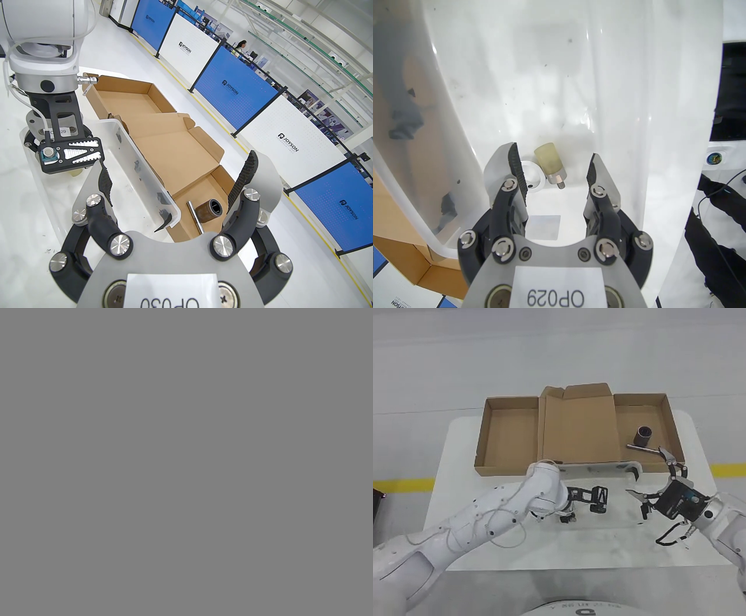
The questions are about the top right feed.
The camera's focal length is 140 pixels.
Measure the width of the cream rubbery stud at x=548, y=164 from the image. (in centimeters) 2.5
I need the length of the cream rubbery stud at x=548, y=164. (in centimeters) 6.3
